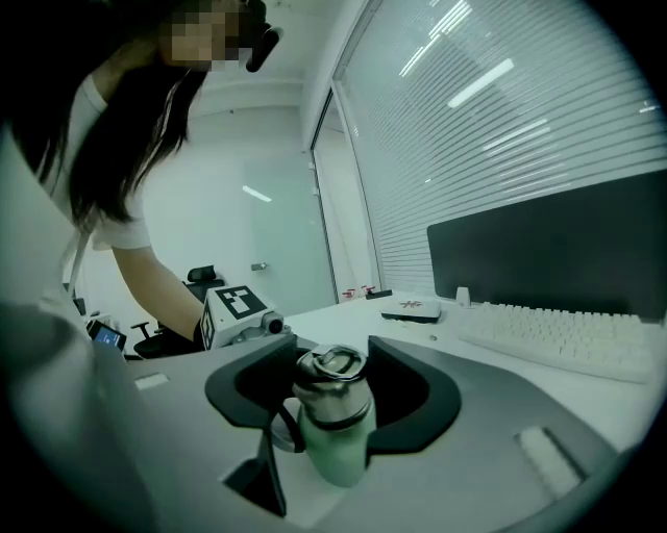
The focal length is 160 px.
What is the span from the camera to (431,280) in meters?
0.51

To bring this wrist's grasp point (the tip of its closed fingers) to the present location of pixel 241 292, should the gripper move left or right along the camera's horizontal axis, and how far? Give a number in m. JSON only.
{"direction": "left", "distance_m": 0.114}

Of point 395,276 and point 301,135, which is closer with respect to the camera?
point 395,276

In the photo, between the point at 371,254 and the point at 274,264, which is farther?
the point at 274,264

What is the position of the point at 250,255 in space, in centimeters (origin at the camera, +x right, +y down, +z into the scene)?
(-88.6, -3.9, 155.8)

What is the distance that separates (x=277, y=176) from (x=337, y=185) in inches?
27.18

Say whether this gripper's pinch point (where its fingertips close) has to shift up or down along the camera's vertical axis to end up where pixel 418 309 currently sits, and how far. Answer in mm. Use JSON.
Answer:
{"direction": "down", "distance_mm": 80}

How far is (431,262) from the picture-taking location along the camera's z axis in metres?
0.47

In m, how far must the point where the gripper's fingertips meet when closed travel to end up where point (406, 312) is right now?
0.35

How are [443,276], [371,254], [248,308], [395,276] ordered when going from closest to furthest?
1. [248,308]
2. [443,276]
3. [395,276]
4. [371,254]

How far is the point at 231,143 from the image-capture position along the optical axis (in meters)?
1.46

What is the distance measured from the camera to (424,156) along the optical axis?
1.438 feet

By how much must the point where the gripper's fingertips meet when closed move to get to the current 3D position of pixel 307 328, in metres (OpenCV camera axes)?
(-0.077, 0.169, 0.370)

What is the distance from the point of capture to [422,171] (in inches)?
18.33

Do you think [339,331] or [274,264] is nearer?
[339,331]

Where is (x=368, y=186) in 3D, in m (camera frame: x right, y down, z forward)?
(0.185, -0.391, 0.794)

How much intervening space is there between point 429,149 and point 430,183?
118mm

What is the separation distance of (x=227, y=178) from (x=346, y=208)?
55.68 inches

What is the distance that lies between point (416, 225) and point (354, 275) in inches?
56.16

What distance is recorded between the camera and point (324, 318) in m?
0.54

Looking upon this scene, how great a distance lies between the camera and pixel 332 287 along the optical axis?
69.98 inches

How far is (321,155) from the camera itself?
1.67m

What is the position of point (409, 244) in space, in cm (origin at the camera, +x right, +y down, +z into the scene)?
(30.4, -6.1, 60.1)

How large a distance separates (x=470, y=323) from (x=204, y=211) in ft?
7.09

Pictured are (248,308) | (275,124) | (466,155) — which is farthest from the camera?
(275,124)

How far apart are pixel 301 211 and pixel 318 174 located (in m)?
0.51

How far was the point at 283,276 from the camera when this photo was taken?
1.65 metres
